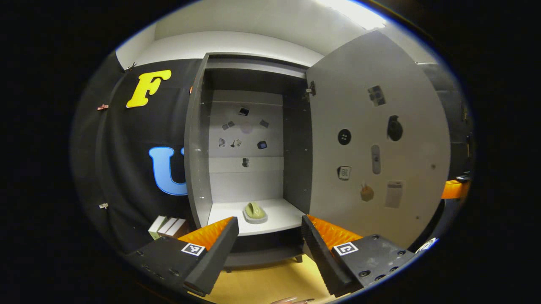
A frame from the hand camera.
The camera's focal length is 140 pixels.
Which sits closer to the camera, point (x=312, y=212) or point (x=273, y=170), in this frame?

point (x=312, y=212)

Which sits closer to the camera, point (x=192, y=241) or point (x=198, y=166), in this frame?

point (x=192, y=241)

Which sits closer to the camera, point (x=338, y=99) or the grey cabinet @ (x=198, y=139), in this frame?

point (x=338, y=99)

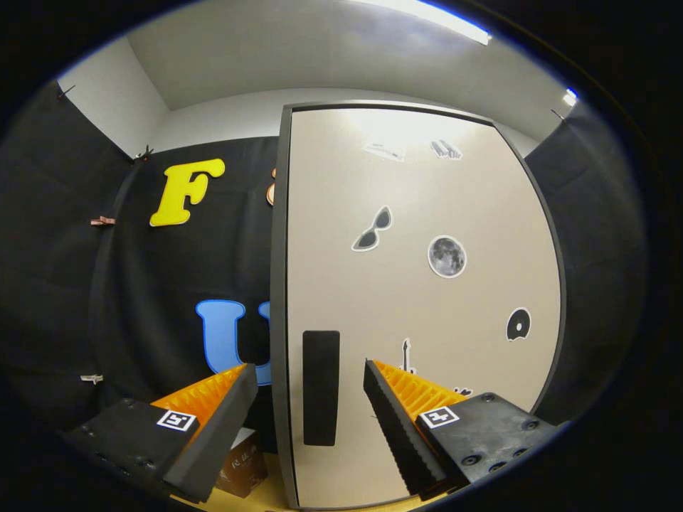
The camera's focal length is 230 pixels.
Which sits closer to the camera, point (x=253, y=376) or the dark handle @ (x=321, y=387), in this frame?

point (x=253, y=376)

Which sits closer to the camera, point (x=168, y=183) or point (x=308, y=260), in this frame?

point (x=308, y=260)

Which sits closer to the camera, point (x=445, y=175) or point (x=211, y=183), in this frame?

point (x=445, y=175)

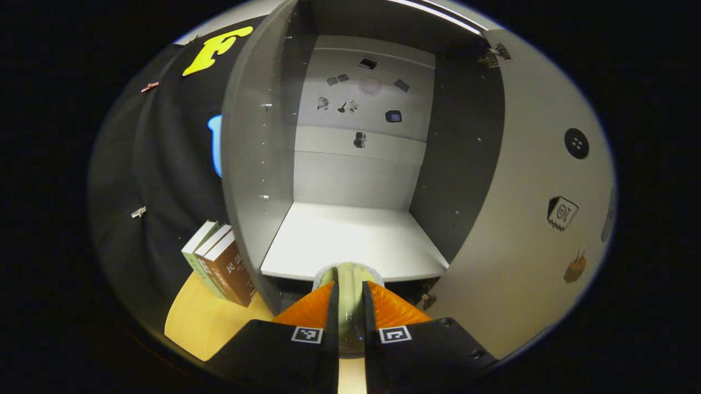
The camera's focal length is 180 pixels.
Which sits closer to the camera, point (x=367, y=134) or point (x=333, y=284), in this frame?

point (x=333, y=284)

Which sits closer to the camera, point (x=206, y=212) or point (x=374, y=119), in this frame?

point (x=374, y=119)

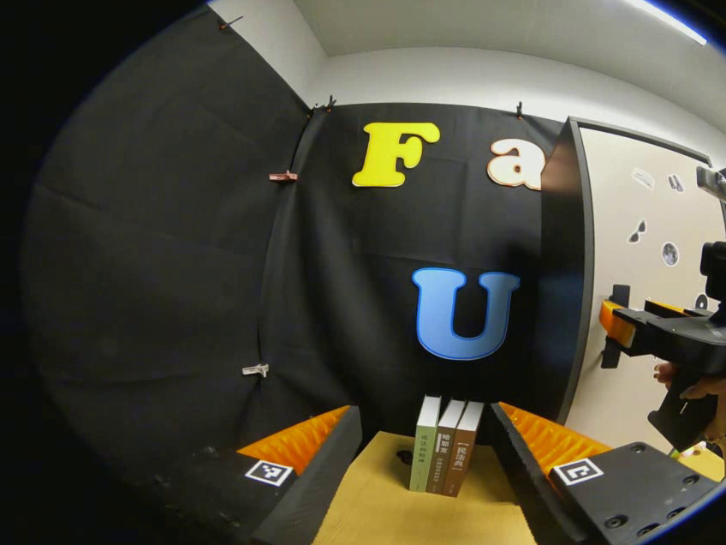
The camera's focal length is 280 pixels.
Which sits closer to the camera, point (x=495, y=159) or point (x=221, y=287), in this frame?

point (x=221, y=287)

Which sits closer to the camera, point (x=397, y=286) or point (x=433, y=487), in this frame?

point (x=433, y=487)

